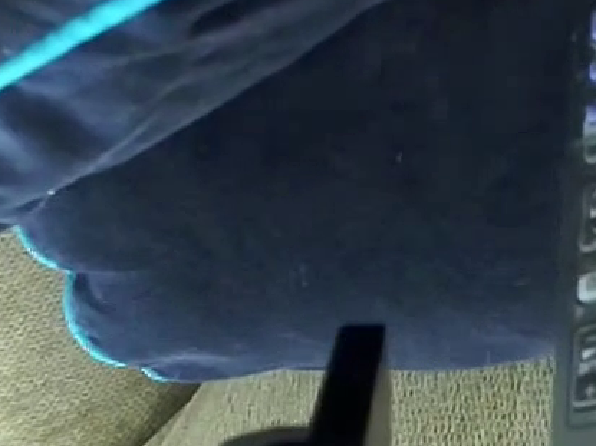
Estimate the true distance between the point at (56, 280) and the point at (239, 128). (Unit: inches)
about 8.7 in

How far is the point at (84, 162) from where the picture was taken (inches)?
about 9.1 in

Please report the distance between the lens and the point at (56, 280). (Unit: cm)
about 48.2 cm

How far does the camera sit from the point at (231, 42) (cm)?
about 20.7 cm

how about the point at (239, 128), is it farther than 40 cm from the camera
no

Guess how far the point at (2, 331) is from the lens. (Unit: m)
about 0.490 m

